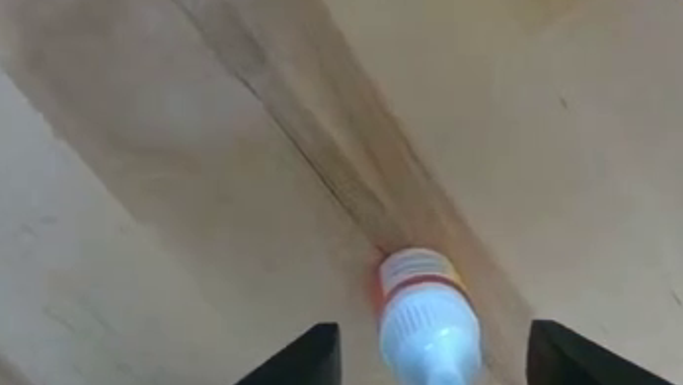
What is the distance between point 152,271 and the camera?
141 mm

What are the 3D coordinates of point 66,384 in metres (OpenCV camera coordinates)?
(-0.062, 0.043, 0.146)

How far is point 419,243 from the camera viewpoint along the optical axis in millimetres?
138

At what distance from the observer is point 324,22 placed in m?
0.131

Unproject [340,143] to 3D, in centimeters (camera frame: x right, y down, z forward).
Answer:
(0.0, -1.0, 13.5)

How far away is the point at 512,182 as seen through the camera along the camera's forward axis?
0.135m

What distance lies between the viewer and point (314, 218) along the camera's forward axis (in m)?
0.138

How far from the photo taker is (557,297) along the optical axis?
14.0 cm

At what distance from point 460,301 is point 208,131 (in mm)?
62

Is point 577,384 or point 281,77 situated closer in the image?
point 577,384

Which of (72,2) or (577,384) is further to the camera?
(72,2)

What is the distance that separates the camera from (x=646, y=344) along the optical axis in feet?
0.462

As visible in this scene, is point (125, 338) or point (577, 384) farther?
point (125, 338)

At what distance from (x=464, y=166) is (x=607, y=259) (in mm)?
38

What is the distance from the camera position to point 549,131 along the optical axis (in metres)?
0.133

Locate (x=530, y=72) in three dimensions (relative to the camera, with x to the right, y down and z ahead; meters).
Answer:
(0.039, -0.024, 0.131)

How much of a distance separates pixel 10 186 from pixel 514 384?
11.8cm

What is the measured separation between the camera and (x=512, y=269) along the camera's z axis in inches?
5.46

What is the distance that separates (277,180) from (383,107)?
0.027 metres

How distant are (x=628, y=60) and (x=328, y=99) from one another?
0.203 ft

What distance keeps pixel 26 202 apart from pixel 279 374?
3.27 inches
